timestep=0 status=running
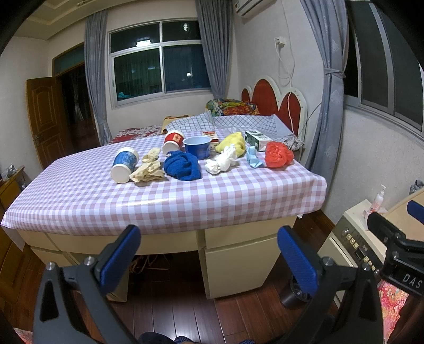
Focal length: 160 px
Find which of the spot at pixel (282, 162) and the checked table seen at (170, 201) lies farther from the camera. spot at pixel (282, 162)
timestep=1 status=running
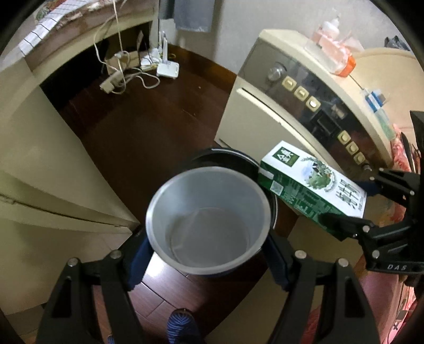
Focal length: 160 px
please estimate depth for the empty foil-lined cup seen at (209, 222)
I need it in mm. 132
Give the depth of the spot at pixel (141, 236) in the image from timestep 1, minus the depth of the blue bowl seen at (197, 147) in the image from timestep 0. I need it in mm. -334
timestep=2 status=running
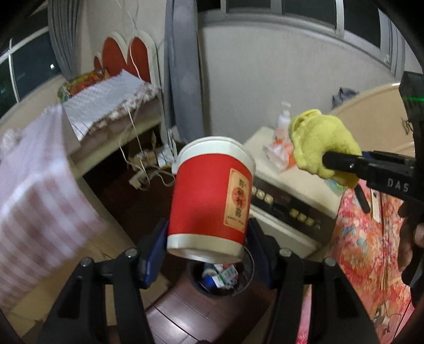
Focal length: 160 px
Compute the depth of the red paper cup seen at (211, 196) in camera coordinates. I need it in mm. 97
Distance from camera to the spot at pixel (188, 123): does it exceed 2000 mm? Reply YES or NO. NO
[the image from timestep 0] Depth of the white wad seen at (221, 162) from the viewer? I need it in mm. 371
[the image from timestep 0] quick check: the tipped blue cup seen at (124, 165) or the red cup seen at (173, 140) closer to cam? tipped blue cup
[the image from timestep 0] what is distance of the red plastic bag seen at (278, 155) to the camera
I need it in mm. 375
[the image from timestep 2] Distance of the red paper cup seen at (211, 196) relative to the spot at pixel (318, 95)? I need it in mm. 685
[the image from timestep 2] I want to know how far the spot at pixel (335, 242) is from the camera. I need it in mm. 330
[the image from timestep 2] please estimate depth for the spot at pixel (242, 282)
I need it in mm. 605
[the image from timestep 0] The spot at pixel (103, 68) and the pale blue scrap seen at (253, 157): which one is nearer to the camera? pale blue scrap seen at (253, 157)
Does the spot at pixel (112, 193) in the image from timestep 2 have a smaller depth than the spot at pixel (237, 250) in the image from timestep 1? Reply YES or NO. NO
